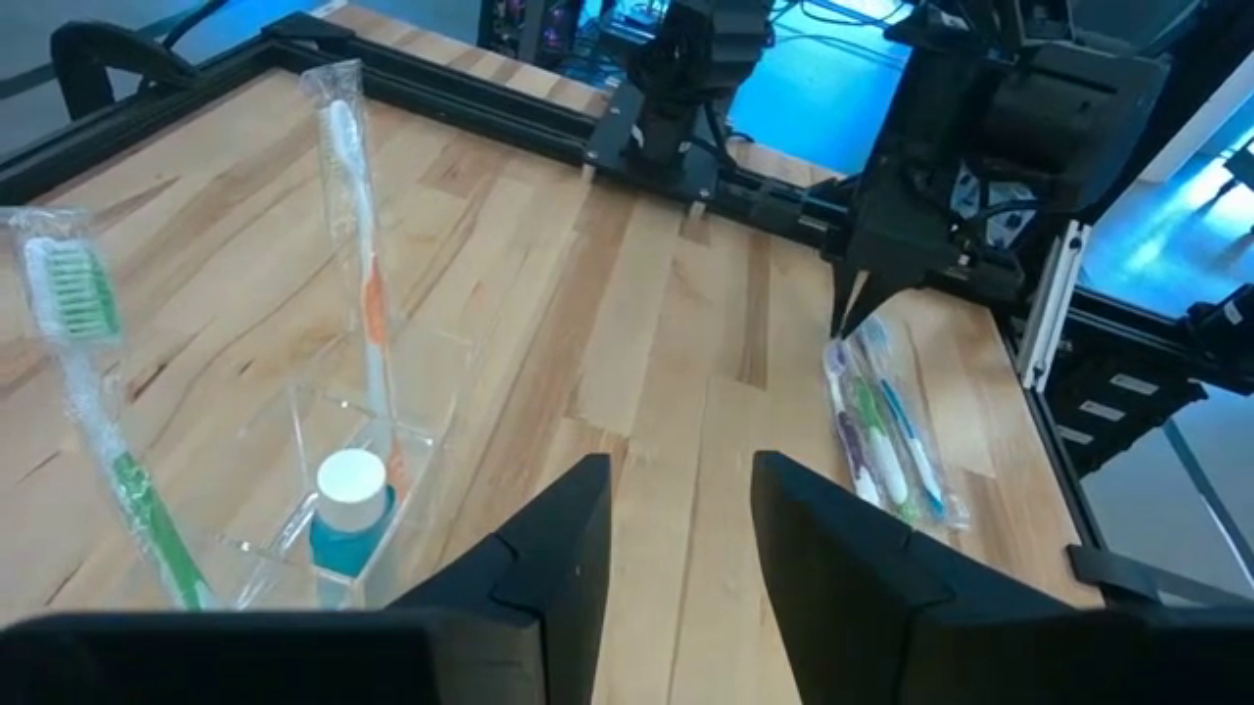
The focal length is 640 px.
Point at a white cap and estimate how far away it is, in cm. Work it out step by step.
Location: (349, 470)
Edges: (351, 449), (351, 531)
Size in the image = 531 - 449 = 82 px
Real size ~ 2.9 cm
Distance from the camera = focal length * real size / size in the image = 640 * 2.9 / 82 = 22.6 cm
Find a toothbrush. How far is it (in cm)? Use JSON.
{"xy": [71, 290], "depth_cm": 16.9}
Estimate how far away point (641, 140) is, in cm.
57.9
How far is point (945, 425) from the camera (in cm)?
47.7
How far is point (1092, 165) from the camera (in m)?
0.342
